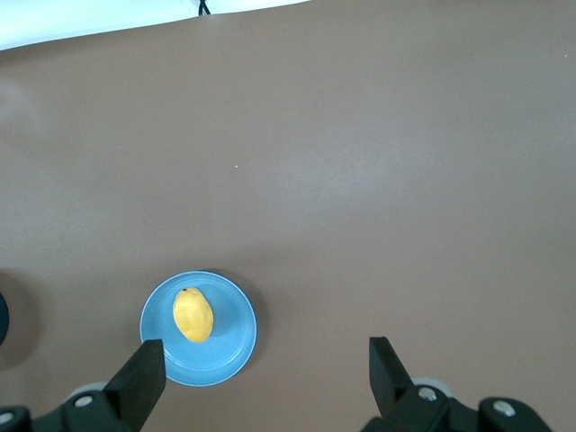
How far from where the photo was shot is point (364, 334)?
2.000 ft

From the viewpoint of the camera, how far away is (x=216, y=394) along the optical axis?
61.6 centimetres

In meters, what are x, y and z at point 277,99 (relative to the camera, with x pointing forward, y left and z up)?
(0.595, 0.022, 0.202)

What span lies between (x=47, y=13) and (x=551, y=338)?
1.024 meters

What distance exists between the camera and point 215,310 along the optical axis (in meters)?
0.606

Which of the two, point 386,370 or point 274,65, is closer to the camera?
point 386,370

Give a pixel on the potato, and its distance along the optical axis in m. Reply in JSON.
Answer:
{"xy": [193, 315], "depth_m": 0.562}

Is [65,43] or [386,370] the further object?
[65,43]

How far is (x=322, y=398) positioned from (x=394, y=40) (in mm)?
634

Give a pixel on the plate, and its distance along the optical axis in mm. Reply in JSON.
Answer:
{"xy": [229, 347], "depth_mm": 607}

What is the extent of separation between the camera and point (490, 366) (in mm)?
611

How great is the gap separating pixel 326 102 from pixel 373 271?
30.3 centimetres

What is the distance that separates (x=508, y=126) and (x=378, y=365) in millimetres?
614

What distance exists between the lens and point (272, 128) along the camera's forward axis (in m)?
0.597

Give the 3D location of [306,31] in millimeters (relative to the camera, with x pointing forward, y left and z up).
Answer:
(590, -28, 316)

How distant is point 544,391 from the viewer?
0.612m

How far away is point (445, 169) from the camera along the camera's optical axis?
599 mm

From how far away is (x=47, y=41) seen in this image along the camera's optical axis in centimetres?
59.3
